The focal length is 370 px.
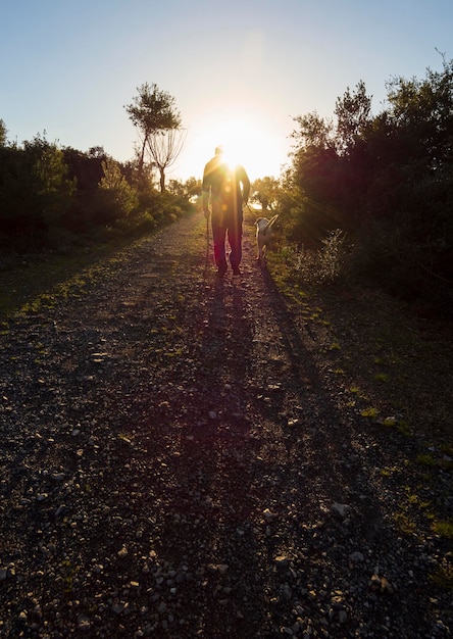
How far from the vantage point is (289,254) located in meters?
11.9

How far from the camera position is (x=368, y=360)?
5410 mm

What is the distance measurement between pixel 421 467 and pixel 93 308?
5.75 meters

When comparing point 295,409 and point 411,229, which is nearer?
point 295,409

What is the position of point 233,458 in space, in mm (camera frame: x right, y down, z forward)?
(61, 1275, 3398)

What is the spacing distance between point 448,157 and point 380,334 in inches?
321

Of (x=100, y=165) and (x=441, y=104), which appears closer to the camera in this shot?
(x=441, y=104)

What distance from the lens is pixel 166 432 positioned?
12.0 feet

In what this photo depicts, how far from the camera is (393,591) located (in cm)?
232

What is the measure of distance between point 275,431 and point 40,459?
7.22 feet

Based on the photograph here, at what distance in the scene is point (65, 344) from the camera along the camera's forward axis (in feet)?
17.7

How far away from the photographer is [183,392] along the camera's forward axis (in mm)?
4367

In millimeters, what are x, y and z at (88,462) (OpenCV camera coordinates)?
(-1192, 1236, 3199)

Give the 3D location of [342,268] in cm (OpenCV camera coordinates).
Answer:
(283, -124, 908)

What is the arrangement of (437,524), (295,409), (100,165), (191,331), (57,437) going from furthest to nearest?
(100,165), (191,331), (295,409), (57,437), (437,524)

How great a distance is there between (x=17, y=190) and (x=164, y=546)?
1059cm

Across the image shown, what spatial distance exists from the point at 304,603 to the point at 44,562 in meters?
1.65

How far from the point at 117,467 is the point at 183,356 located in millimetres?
2202

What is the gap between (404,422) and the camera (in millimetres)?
3971

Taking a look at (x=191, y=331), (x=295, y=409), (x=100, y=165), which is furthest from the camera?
(x=100, y=165)

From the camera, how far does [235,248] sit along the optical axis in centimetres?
892

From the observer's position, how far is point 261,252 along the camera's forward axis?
1091 cm

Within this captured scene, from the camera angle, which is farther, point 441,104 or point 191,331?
point 441,104
